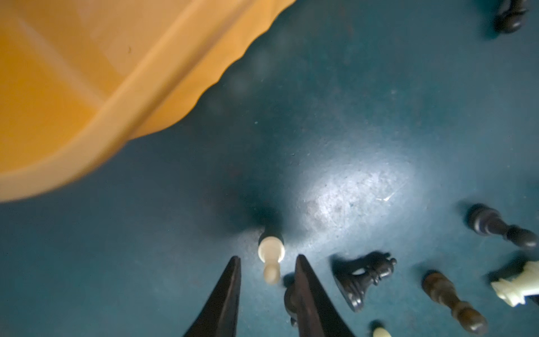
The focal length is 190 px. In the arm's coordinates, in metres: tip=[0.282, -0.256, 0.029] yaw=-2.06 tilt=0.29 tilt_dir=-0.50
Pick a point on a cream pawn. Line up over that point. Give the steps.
Cream pawn: at (271, 251)
Where the gripper would land: (267, 270)
Gap right in the picture: about 0.002 m
Gap up in the picture: about 0.002 m
Picture right, in the arm's axes = (cos(yaw), sin(yaw)) = (cos(-2.06), sin(-2.06)) = (-0.470, -0.883)
Picture up, in the arm's axes = (-sin(yaw), cos(yaw)) = (0.883, -0.470)
Move = gap right * picture right + gap up * picture up = 0.002 * (-0.470, -0.883) + 0.002 * (0.883, -0.470) = (0.001, -0.003) m
Target = tip + move = (0.282, -0.256) + (0.001, -0.003) = (0.283, -0.259) m
Distance to move = sqrt(0.001^2 + (-0.003)^2) = 0.003 m
Lined up to begin with (within 0.02 m)? 0.003 < 0.02, so yes
